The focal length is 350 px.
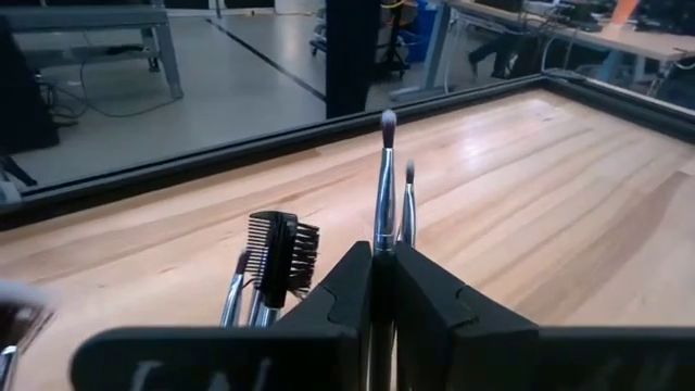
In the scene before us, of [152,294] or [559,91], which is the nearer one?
[152,294]

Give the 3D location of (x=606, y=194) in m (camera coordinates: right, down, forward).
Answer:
(0.273, -0.004, 0.371)

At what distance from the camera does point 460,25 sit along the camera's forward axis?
2.601 meters

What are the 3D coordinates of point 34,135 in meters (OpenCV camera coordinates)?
(-1.564, -0.313, 1.723)

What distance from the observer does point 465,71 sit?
3.020 m

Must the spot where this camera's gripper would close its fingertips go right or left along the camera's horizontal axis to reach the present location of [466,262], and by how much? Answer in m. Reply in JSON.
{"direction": "right", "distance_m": 0.080}

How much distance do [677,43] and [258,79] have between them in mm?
2528

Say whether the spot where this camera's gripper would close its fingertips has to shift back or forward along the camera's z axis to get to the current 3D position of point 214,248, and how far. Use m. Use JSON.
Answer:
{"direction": "forward", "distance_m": 0.146}

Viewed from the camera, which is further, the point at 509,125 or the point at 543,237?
the point at 509,125

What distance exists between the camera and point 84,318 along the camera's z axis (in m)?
0.203

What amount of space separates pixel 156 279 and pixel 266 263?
15.7 centimetres

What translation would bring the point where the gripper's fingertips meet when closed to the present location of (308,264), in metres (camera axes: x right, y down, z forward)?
(-0.024, 0.003, 0.009)

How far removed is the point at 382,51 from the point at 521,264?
291.3 cm

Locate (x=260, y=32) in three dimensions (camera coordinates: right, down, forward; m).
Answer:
(-1.001, -1.848, 3.884)

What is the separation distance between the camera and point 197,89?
8.248ft

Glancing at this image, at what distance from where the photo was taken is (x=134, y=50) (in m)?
2.429

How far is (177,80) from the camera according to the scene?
2396 millimetres

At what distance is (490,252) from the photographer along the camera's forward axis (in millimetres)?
283

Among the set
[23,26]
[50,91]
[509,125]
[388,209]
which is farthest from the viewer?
[50,91]

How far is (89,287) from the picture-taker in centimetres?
21.9

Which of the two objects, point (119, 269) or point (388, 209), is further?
point (119, 269)

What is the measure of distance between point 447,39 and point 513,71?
30.39 inches

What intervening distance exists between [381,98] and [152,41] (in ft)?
5.412

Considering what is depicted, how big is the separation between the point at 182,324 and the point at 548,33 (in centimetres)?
200.8

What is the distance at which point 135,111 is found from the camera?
215.6 centimetres

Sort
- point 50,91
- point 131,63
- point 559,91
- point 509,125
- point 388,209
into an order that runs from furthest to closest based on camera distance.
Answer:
1. point 131,63
2. point 50,91
3. point 559,91
4. point 509,125
5. point 388,209

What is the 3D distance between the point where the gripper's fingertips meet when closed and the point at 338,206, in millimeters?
201
